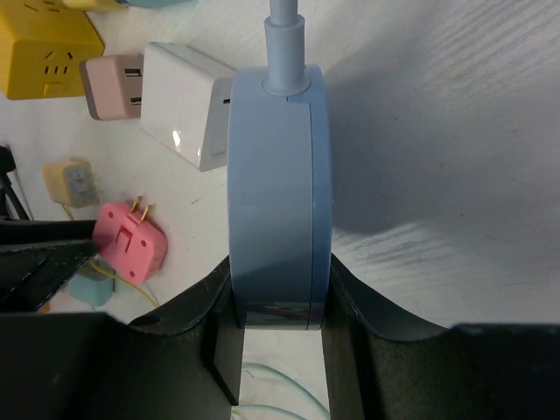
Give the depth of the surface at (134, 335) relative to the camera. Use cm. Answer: about 4.2 centimeters
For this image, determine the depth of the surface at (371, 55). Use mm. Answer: about 147 millimeters
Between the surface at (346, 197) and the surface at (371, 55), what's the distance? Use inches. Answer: about 2.6 inches
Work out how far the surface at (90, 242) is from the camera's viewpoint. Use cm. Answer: about 27.5 centimeters
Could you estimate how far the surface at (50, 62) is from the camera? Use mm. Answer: about 238 millimeters
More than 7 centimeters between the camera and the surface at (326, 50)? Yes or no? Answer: yes
